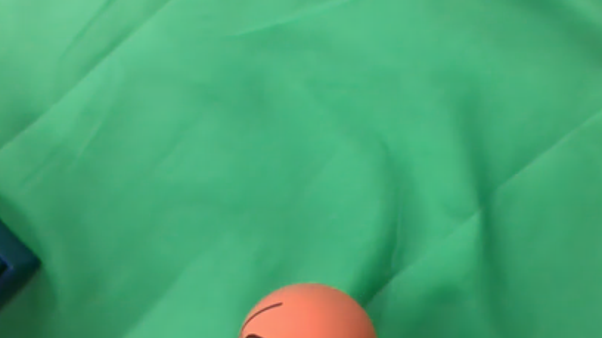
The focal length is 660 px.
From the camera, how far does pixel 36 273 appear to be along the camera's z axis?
329mm

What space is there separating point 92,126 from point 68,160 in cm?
2.0

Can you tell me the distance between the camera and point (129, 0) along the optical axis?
13.24 inches

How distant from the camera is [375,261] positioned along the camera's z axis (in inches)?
12.72

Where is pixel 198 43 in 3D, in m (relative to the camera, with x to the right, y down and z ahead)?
(-0.051, -0.062, 0.334)

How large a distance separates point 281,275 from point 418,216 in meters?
0.07

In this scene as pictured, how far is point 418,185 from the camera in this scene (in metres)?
0.33

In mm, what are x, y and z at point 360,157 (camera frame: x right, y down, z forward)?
(30, -6, 328)

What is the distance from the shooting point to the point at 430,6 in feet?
1.09

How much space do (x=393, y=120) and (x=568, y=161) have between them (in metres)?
0.09

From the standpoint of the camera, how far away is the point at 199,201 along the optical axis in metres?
0.33

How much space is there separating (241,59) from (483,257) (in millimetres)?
154

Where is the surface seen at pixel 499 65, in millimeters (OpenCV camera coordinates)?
(98, -51, 328)

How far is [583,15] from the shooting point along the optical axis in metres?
0.33

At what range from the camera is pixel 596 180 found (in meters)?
0.32

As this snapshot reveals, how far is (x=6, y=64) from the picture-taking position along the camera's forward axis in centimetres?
33.5

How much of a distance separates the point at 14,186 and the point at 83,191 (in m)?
0.03

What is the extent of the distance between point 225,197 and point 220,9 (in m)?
0.09
